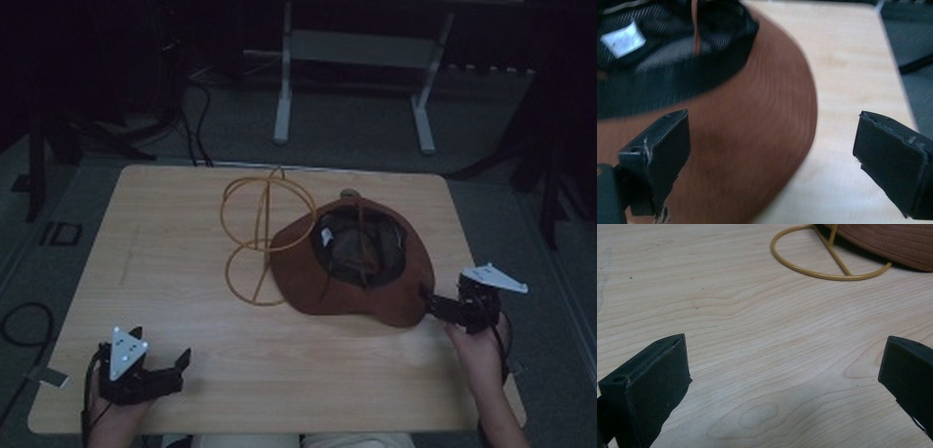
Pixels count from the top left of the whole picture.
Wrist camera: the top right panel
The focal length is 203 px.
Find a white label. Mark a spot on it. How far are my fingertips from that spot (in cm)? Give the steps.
Where the fingertips would meet: pixel (767, 127), depth ≈ 11.2 cm
White label: pixel (624, 39), depth ≈ 25.0 cm
Forward = object depth - fingertip depth = 25.0 - 11.2 = 13.8 cm
Right of the fingertips ≈ -16.7 cm
Down from the fingertips ≈ -9.9 cm
Straight-line distance = sqrt(forward^2 + right^2 + down^2) = sqrt(13.8^2 + (-16.7)^2 + (-9.9)^2) = 23.8 cm
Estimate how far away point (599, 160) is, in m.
0.174
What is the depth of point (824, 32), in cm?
32.4
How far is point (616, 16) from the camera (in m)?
0.251
